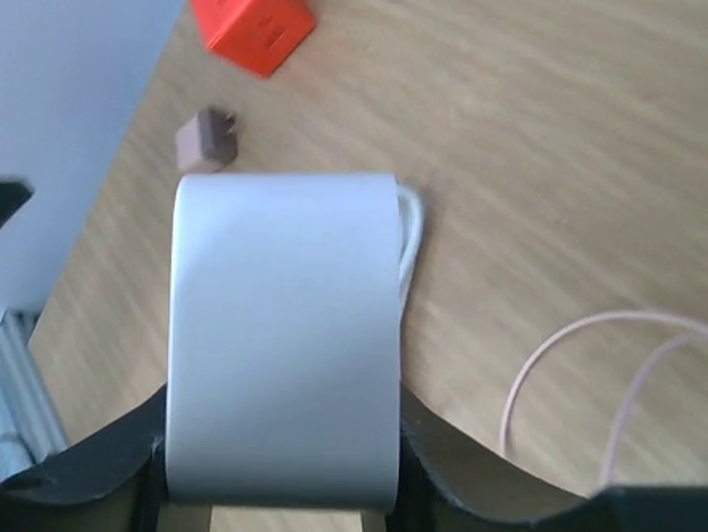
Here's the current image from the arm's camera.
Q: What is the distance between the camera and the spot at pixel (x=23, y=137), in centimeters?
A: Around 60.3 centimeters.
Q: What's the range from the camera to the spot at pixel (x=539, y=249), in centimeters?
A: Around 32.9 centimeters.
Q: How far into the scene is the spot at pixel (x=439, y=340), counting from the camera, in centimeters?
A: Around 35.5 centimeters.
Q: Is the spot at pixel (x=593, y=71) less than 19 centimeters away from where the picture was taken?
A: No.
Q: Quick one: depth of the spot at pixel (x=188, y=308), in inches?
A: Around 3.4 inches.
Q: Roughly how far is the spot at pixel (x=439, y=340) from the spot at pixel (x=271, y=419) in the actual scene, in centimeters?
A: Around 28.0 centimeters.
